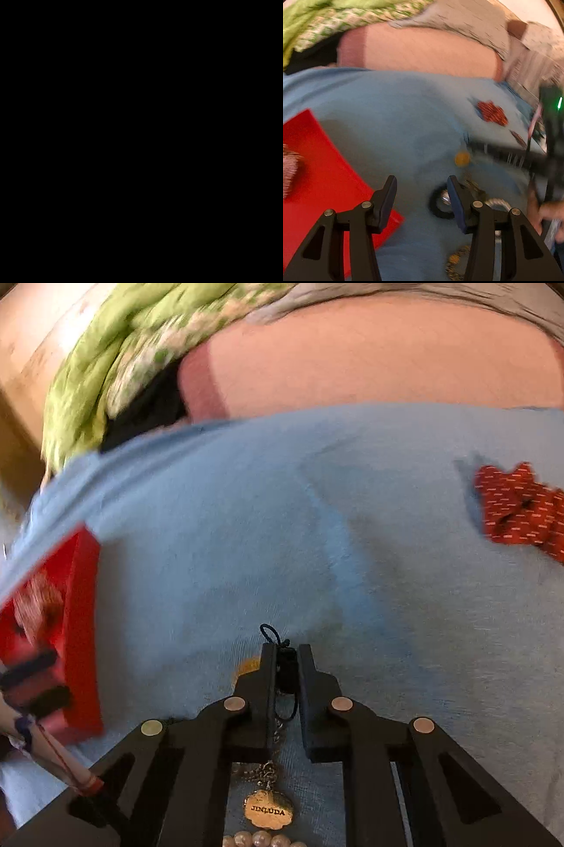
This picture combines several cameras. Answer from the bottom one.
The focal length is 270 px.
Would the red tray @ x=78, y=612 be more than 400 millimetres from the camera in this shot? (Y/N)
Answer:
N.
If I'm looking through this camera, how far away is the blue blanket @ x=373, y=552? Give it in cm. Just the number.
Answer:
16.1
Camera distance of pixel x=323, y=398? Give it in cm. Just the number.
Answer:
35.4
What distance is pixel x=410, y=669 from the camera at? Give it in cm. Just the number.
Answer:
11.3
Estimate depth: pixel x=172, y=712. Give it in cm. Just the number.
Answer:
13.1
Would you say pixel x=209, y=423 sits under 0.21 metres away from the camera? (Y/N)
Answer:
N.
